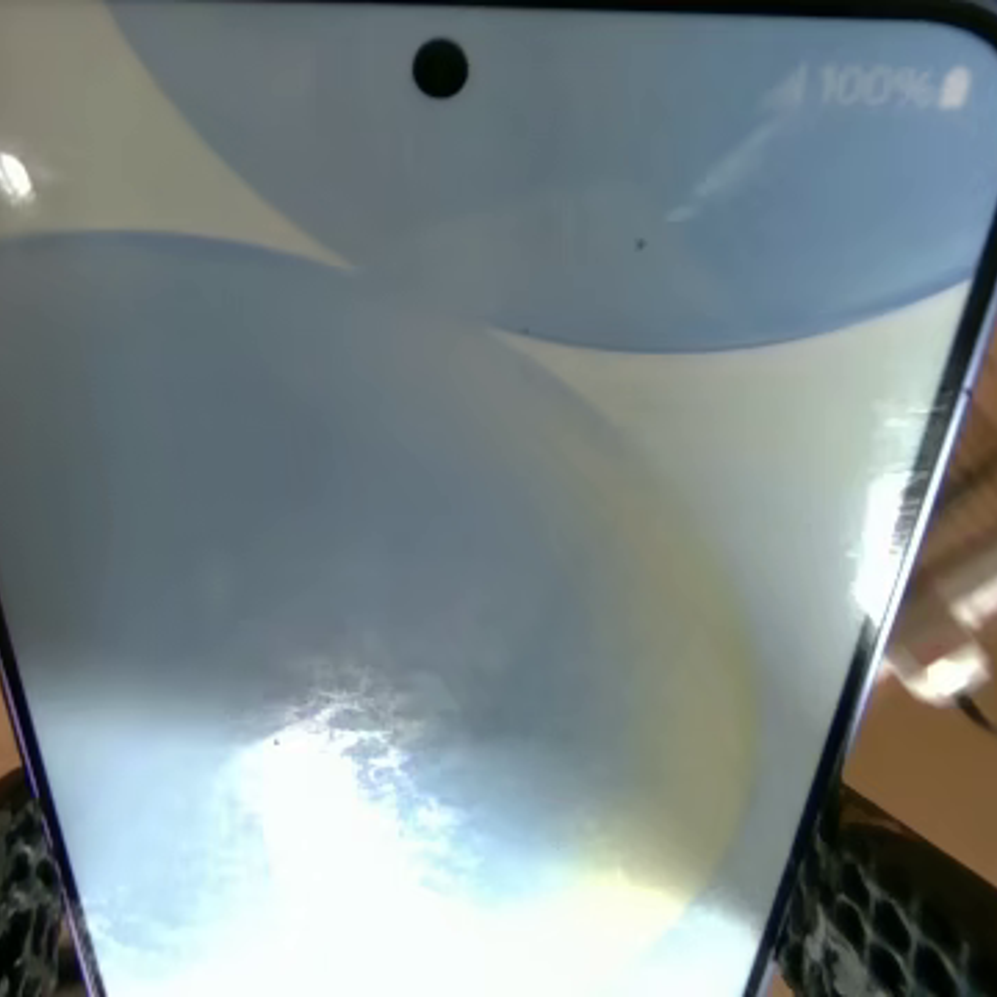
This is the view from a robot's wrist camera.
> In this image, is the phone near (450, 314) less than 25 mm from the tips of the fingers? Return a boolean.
false
